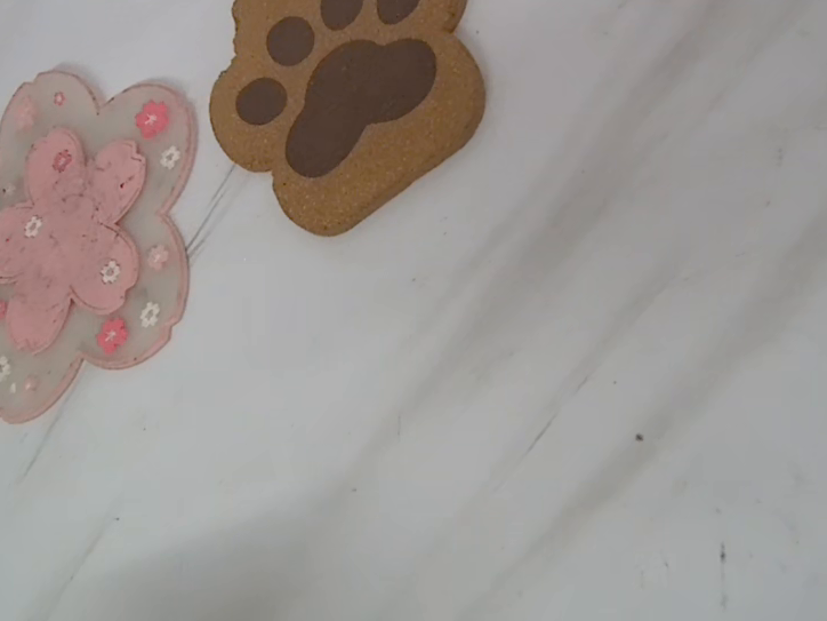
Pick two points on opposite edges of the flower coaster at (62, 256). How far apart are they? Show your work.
Real size ≈ 14.6 cm
Opposite edges: (55, 401), (70, 73)
Size in pixels = √((70 − 55)² + (401 − 73)²) = 328 px
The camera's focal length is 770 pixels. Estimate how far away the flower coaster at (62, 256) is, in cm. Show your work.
Distance from the camera = focal length × real size ÷ size in pixels = 770 × 14.6 ÷ 328 = 34.3 cm
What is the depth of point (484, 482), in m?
0.245
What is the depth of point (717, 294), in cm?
23.0
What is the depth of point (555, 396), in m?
0.243
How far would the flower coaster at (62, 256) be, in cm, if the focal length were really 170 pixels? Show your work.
Distance from the camera = focal length × real size ÷ size in pixels = 170 × 14.6 ÷ 328 = 7.6 cm
